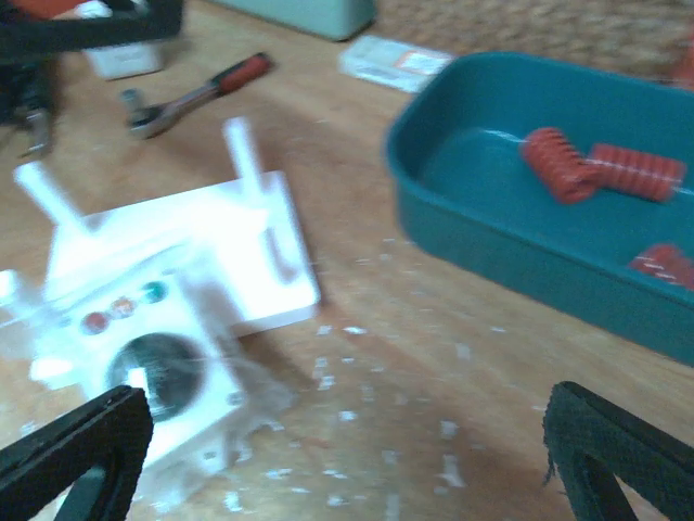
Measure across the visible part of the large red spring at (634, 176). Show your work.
Actual size ≈ 2.8 cm
Edges: (630, 194), (640, 151)
Apparent size = √((640 - 630)² + (194 - 151)²) = 44 px
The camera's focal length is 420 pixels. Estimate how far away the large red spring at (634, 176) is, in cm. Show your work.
Distance from the camera = focal length · actual size / apparent size = 420 · 2.8 / 44 = 26.7 cm
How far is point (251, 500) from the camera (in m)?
0.198
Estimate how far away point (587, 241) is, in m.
0.273
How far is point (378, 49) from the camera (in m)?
0.403
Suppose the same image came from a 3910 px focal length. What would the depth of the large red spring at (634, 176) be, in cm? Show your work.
Distance from the camera = focal length · actual size / apparent size = 3910 · 2.8 / 44 = 248.8 cm
